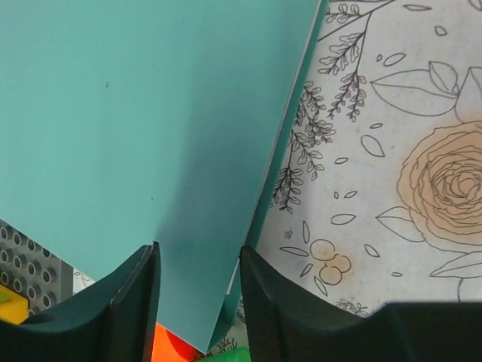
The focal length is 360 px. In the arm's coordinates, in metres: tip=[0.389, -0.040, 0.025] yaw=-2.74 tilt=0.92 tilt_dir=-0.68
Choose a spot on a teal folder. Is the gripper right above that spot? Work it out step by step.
Teal folder: pixel (100, 116)
Spot straight below the gripper: (205, 246)
Gap right in the image ≈ -0.059 m
Gap up in the image ≈ 0.060 m
Image right, in the arm's axes = (cos(yaw), sin(yaw)) = (cos(-2.74), sin(-2.74)) = (-0.920, -0.391)
Image up, in the arm's axes = (-sin(yaw), cos(yaw)) = (0.391, -0.920)
Move = gap right × image right + gap up × image up = -0.059 × (-0.920, -0.391) + 0.060 × (0.391, -0.920) = (0.078, -0.032) m
Target = tip + move = (0.389, -0.040) + (0.078, -0.032) = (0.467, -0.072) m
Distance to move = √(0.078² + (-0.032)²) = 0.084 m
Lined up (within 0.02 m)? 0.084 ≥ 0.02, so no
